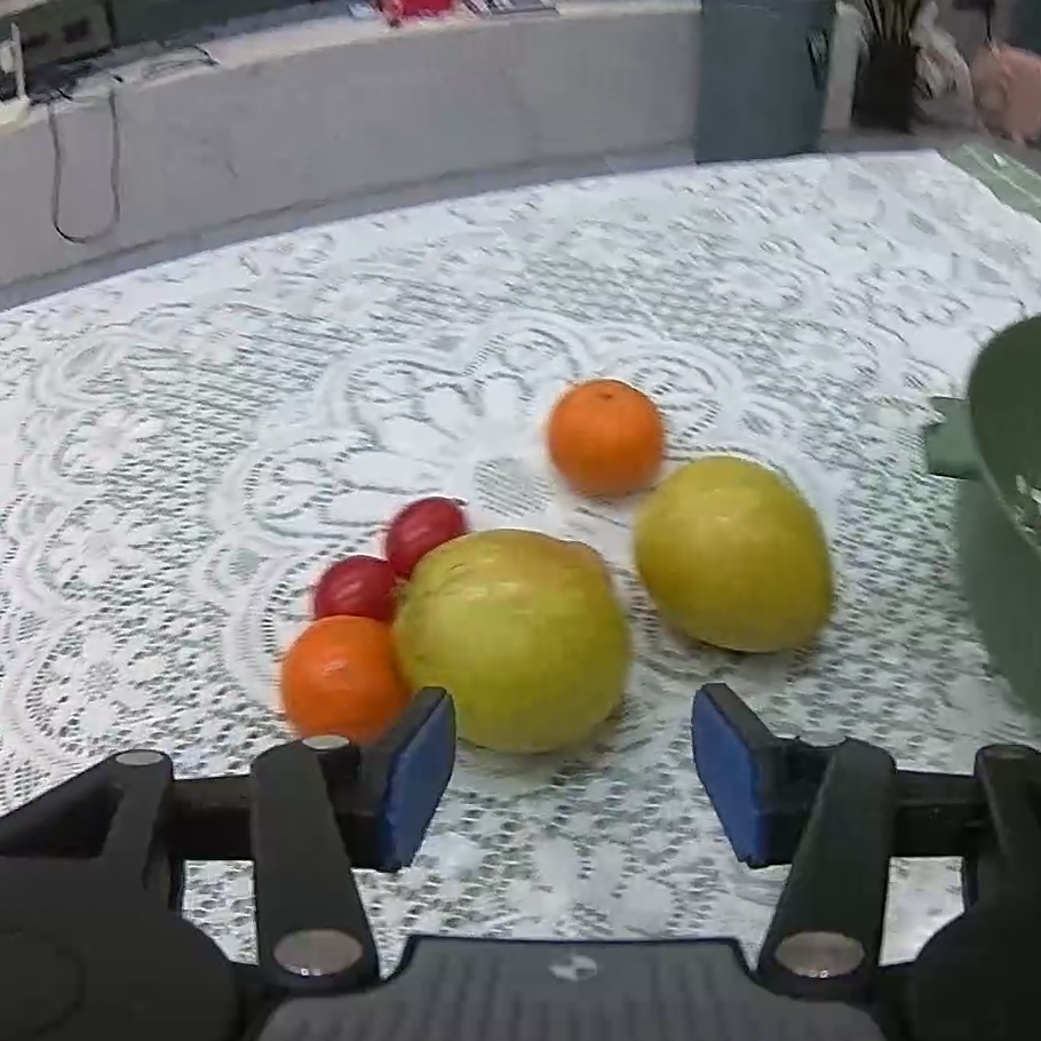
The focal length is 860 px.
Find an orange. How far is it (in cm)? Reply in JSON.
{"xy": [602, 427], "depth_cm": 31.8}
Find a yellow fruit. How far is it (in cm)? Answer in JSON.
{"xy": [729, 546], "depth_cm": 25.2}
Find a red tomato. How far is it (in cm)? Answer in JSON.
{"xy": [360, 587], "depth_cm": 27.6}
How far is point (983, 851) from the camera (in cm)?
8.2
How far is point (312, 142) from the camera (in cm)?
139.2
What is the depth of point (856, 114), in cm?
180.0
